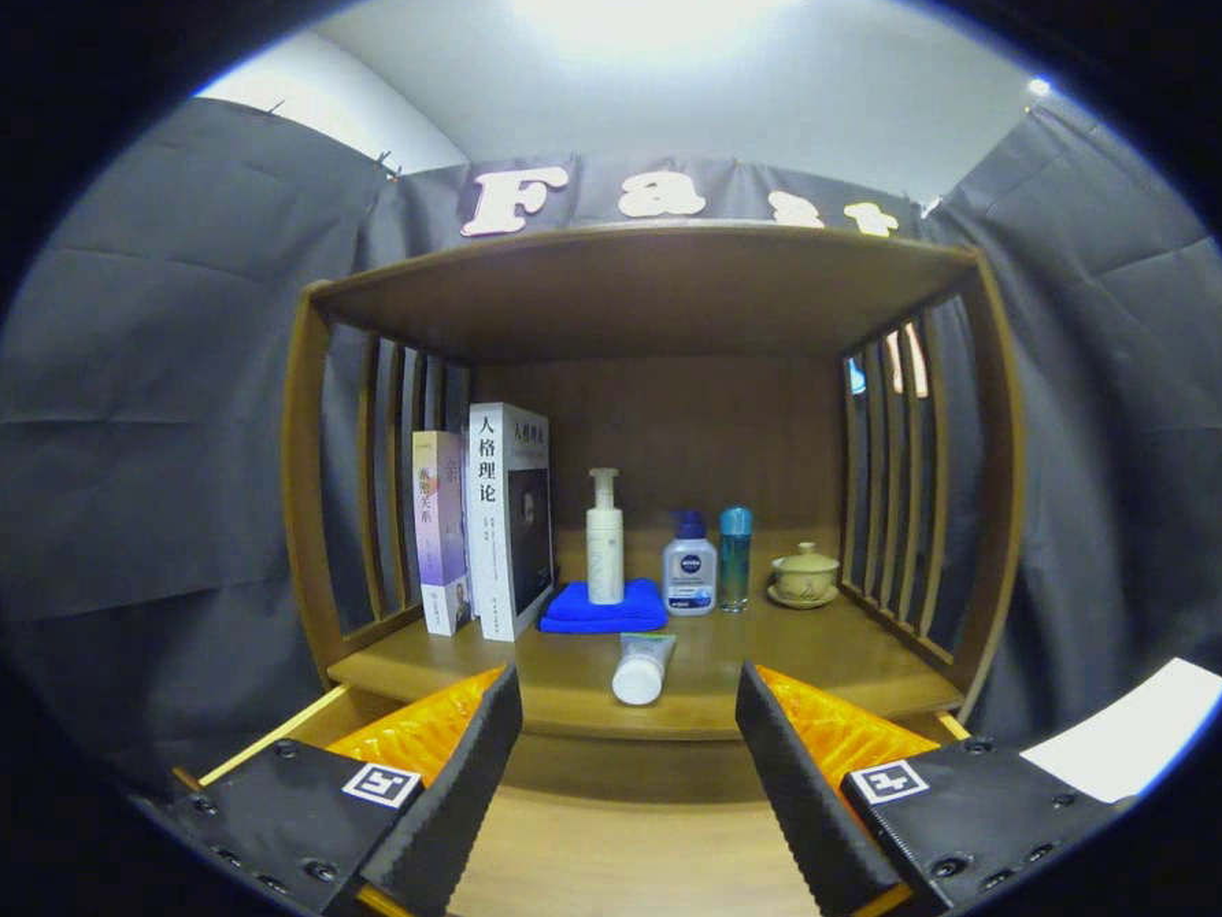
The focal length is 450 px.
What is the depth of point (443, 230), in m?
0.938
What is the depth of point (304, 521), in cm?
29.8
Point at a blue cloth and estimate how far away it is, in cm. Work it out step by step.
Location: (573, 613)
Opposite edges: (547, 609), (662, 604)
Size in pixels = √((662 − 547)² + (609 − 604)²) = 115 px
Actual size ≈ 12.3 cm
Depth = focal length × actual size / size in pixels = 450 × 12.3 / 115 = 48.1 cm
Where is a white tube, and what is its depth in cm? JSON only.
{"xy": [645, 647], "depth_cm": 33.6}
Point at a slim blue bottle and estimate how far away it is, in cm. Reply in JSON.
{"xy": [737, 521], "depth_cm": 49.2}
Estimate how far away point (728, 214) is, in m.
1.054
